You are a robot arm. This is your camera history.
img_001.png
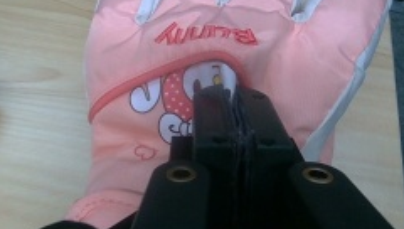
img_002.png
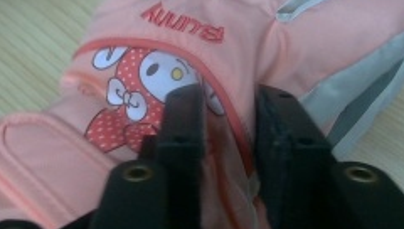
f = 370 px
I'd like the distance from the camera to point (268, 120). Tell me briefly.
The scene depth at point (268, 120) is 89 mm.
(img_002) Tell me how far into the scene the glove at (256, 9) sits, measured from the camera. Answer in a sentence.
The distance between the camera and the glove at (256, 9) comes out to 120 mm.
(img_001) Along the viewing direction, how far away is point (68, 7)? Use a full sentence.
The estimated depth of point (68, 7) from the camera is 268 mm.
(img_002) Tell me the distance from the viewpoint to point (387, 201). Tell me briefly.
Point (387, 201) has a depth from the camera of 63 mm.
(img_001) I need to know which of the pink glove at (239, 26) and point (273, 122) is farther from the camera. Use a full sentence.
Checking the pink glove at (239, 26) against point (273, 122), the farther from the camera turns out to be the pink glove at (239, 26).
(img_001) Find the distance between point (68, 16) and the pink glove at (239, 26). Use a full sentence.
The distance of point (68, 16) from the pink glove at (239, 26) is about 172 mm.
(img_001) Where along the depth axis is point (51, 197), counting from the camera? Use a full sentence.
From where the picture was taken, point (51, 197) is about 203 mm away.
